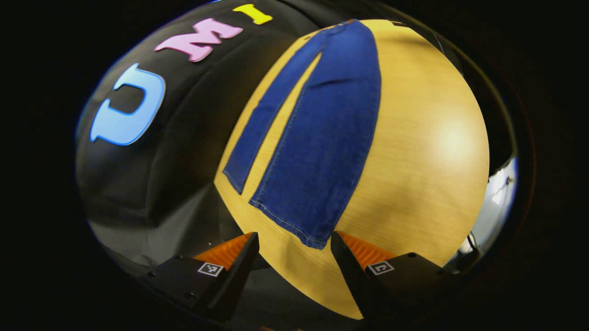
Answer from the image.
deeper of the point at (225, 151) and the wooden table at (414, 138) - The point at (225, 151)
lens-to-point at (285, 263) distance - 19.8 centimetres
the point at (300, 150) z distance from camera - 25.1 centimetres
the point at (313, 243) distance from lens - 17.9 centimetres
the point at (376, 261) camera range - 7.2 centimetres
distance from camera to the point at (268, 99) - 41.2 centimetres
